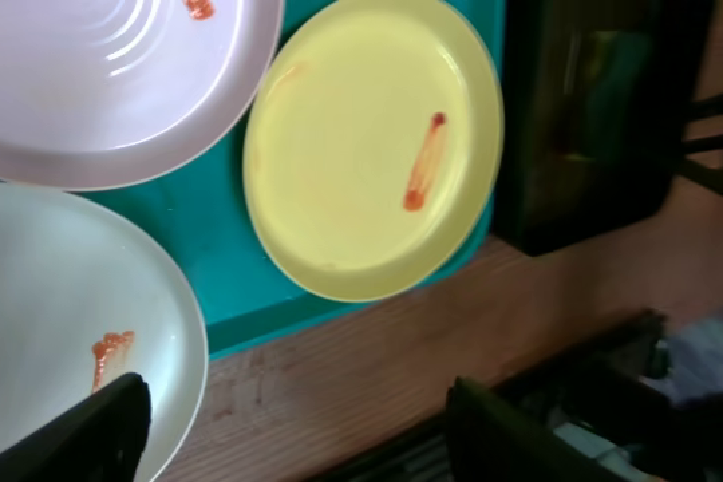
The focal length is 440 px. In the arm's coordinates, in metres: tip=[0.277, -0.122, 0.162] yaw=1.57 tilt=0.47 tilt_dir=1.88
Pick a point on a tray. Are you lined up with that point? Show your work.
Tray: at (184, 206)
Going straight down, the gripper lands at: (163, 217)
Gap right in the picture ≈ 0.011 m
Gap up in the picture ≈ 0.004 m
Picture right, in the arm's axes = (cos(yaw), sin(yaw)) = (cos(1.57), sin(1.57)) = (0.001, 1.000)
Picture up, in the arm's axes = (-sin(yaw), cos(yaw)) = (-1.000, 0.001)
Move = gap right · picture right + gap up · picture up = 0.011 · (0.001, 1.000) + 0.004 · (-1.000, 0.001) = (-0.004, 0.011) m
Goal = tip + move = (0.277, -0.122) + (-0.004, 0.011) = (0.273, -0.111) m
Distance to move = √((-0.004)² + 0.011²) = 0.012 m
Lined up (within 0.02 m)? 0.012 < 0.02, so yes
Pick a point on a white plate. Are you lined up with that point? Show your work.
White plate: at (15, 272)
Going straight down, the gripper lands at: (163, 217)
Gap right in the picture ≈ -0.073 m
Gap up in the picture ≈ -0.020 m
Picture right, in the arm's axes = (cos(yaw), sin(yaw)) = (cos(1.57), sin(1.57)) = (0.001, 1.000)
Picture up, in the arm's axes = (-sin(yaw), cos(yaw)) = (-1.000, 0.001)
Move = gap right · picture right + gap up · picture up = -0.073 · (0.001, 1.000) + (-0.020) · (-1.000, 0.001) = (0.020, -0.073) m
Goal = tip + move = (0.277, -0.122) + (0.020, -0.073) = (0.297, -0.195) m
Distance to move = √(0.020² + (-0.073)²) = 0.076 m
Lined up (within 0.02 m)? 0.076 ≥ 0.02, so no
